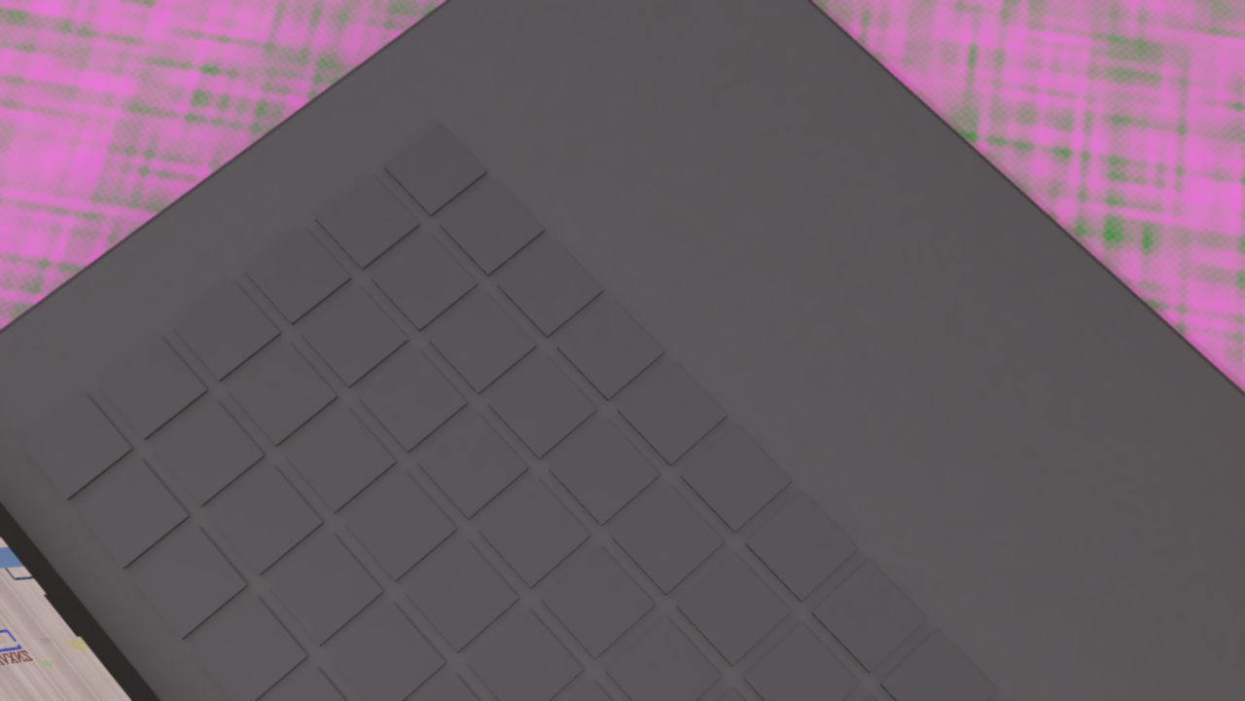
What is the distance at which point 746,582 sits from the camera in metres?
0.326

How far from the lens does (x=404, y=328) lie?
1.132 ft

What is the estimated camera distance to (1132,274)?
14.44 inches

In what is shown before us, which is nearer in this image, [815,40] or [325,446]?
[325,446]

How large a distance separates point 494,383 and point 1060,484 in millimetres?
118

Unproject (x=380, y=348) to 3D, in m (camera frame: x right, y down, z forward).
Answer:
(-0.051, -0.001, 0.342)

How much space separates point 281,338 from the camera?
0.344 m

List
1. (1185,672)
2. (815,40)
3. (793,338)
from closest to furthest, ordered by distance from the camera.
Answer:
1. (1185,672)
2. (793,338)
3. (815,40)

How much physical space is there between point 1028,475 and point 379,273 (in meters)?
0.142

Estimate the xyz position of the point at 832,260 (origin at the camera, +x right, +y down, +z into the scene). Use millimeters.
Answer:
(45, -19, 353)

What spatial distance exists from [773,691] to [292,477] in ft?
0.346

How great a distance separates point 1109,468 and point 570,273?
119 millimetres

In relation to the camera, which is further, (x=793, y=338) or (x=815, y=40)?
(x=815, y=40)

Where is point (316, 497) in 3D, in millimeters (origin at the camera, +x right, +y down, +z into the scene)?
(-62, 30, 331)

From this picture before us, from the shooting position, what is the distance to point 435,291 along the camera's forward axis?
34.7 centimetres

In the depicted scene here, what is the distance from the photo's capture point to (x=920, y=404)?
1.120 feet

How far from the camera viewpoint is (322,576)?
12.77 inches

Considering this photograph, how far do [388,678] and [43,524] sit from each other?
77 millimetres

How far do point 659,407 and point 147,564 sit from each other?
107 millimetres

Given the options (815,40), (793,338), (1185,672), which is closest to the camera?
(1185,672)

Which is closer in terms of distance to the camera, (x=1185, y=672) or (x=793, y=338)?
(x=1185, y=672)

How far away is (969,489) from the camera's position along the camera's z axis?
1.099ft

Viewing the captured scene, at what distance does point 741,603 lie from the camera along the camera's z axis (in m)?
0.324
